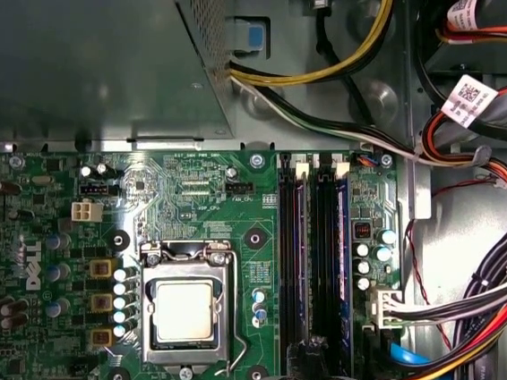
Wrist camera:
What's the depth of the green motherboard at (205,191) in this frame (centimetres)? 19.8 cm.
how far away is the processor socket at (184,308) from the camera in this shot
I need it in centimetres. 18.9 cm.
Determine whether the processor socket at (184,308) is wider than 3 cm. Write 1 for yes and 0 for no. 1
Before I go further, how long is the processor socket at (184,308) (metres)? 0.067 m.
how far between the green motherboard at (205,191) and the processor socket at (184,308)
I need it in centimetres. 6.5 cm.
